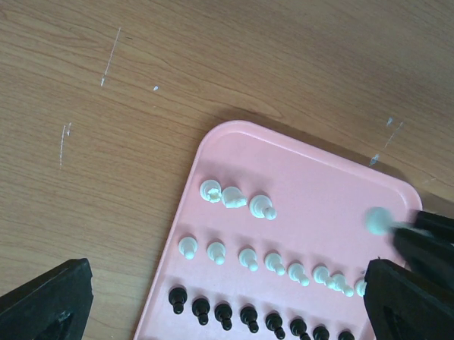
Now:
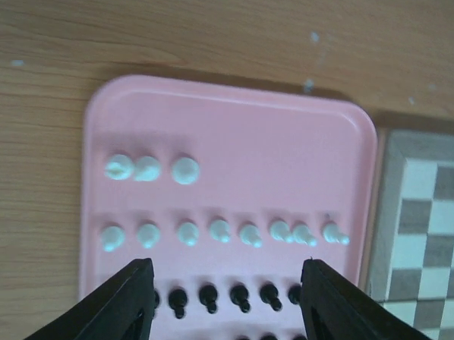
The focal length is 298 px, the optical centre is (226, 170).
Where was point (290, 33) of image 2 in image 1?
[371, 113]
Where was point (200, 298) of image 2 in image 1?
[240, 316]
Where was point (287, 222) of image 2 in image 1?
[329, 270]
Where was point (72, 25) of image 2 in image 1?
[205, 68]
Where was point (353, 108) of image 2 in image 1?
[407, 187]
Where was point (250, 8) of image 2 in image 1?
[345, 87]
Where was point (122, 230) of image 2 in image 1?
[196, 242]
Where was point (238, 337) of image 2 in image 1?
out of view
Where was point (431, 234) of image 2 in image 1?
hidden
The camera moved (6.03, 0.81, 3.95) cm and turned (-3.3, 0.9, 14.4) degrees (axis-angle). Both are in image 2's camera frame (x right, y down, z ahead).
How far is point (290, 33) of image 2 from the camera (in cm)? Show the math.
Match in image 1: (371, 113)
Lens distortion: small
With the camera's turn undone = (371, 113) rotated by (3.3, -0.9, -14.4) degrees = (347, 61)
Shift in x = 347 − 290 = 57 px
Pixels from centre = 347 − 226 = 121 px
Depth = (focal length × move right − pixels from centre × move ahead) / shift = (298 × 6.03 − 121 × 3.95) / 57 = (1796.94 − 477.95) / 57 = 1318.99 / 57 = 23.1 cm
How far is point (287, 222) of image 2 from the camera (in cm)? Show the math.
Match in image 1: (329, 270)
Lens distortion: small
With the camera's turn undone = (329, 270) rotated by (3.3, -0.9, -14.4) degrees = (341, 224)
Shift in x = 341 − 287 = 54 px
Pixels from centre = 341 − 226 = 115 px
Depth = (focal length × move right − pixels from centre × move ahead) / shift = (298 × 6.03 − 115 × 3.95) / 54 = (1796.94 − 454.25) / 54 = 1342.69 / 54 = 24.9 cm
